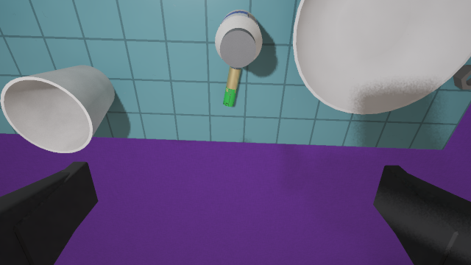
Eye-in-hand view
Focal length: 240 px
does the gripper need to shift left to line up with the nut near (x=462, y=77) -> no
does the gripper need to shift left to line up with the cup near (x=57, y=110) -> yes
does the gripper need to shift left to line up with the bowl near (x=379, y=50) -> no
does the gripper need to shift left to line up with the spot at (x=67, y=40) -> yes
